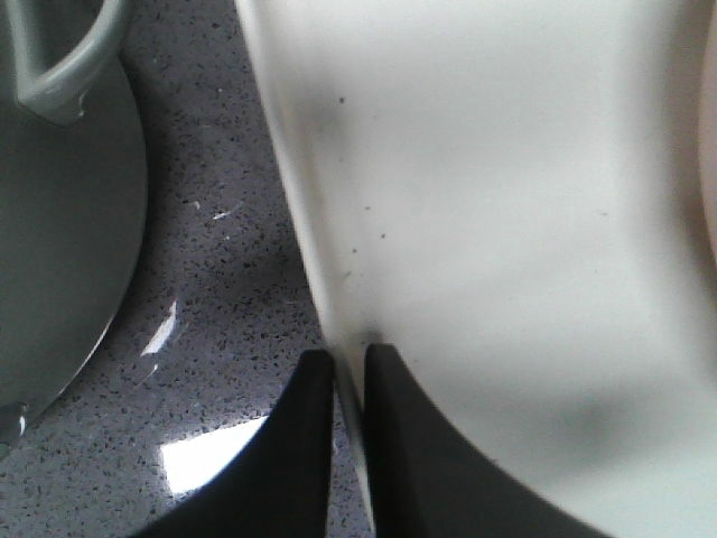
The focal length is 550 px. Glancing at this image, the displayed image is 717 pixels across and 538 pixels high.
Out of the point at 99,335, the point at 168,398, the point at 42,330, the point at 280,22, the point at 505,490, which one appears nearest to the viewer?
the point at 505,490

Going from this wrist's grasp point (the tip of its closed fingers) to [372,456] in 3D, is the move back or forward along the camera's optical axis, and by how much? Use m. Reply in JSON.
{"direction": "back", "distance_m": 0.024}

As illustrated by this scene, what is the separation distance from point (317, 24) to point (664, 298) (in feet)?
0.33

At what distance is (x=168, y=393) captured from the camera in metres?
0.26

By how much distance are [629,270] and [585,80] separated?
1.76 inches

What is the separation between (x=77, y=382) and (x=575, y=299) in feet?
0.73

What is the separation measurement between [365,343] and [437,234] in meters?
0.03

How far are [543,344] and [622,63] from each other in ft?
0.21

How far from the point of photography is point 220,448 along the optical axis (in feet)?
0.83

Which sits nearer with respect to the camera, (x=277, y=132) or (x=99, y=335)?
(x=277, y=132)

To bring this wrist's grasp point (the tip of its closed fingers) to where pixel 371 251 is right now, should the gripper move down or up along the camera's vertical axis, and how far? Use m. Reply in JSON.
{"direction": "up", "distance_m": 0.028}

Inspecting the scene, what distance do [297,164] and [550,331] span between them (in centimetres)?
7.1

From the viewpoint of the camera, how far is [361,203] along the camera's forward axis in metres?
0.13

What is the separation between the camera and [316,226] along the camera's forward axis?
129 mm

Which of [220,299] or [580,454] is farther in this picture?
[220,299]

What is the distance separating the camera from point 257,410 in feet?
0.84

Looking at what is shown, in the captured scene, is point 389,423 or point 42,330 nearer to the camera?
point 389,423

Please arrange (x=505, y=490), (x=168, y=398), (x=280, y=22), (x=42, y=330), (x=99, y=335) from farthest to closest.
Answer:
(x=168, y=398)
(x=99, y=335)
(x=42, y=330)
(x=280, y=22)
(x=505, y=490)

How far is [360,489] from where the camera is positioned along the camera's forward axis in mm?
255

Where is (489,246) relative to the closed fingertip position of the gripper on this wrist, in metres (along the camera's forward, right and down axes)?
(0.007, 0.032, -0.030)

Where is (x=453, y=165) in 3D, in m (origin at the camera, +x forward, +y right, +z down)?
(0.125, 0.024, -0.018)

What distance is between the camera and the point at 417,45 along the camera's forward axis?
0.397ft

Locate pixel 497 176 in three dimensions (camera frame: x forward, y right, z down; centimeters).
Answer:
(12.6, 3.4, -1.5)

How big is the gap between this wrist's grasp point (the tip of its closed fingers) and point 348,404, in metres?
0.008

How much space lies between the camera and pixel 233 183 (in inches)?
10.32

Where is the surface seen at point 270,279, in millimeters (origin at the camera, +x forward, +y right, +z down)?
(259, -35, 16)

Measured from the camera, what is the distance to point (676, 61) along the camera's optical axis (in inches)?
4.89
